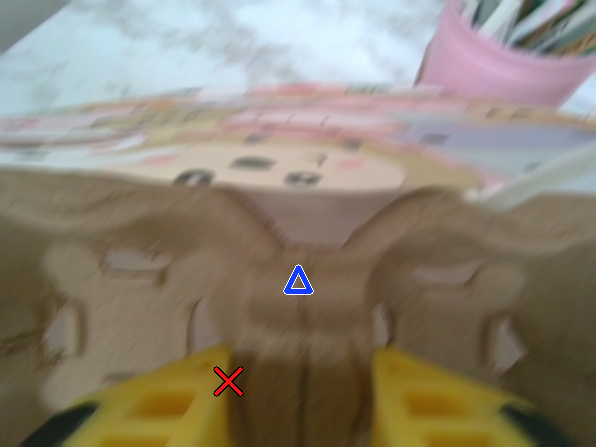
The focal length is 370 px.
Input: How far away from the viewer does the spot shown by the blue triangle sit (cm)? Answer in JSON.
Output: {"answer_cm": 8.5}
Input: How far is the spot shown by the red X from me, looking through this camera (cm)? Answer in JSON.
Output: {"answer_cm": 7.6}
